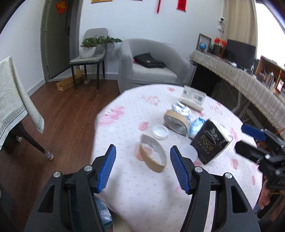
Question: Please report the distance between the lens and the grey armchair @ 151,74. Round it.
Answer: Around 40 inches.

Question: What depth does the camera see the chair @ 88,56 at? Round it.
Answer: Around 43 inches.

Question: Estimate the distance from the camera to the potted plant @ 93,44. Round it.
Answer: Around 37 inches.

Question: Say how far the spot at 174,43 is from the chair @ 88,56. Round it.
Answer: Around 46 inches.

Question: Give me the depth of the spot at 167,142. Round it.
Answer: Around 8 inches.

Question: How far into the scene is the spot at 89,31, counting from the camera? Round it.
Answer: Around 42 inches.

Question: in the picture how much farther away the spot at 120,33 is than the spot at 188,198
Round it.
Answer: Around 43 inches.

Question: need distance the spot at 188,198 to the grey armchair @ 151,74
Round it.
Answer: Around 40 inches.

